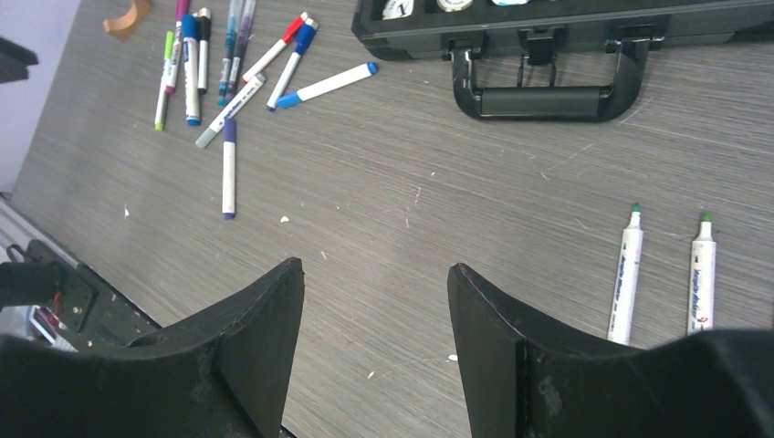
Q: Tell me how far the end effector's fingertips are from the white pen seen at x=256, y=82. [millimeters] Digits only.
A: 389
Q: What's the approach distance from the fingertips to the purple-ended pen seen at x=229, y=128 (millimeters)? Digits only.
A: 309
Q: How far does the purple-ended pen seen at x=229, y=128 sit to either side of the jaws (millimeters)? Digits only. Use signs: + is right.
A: -179
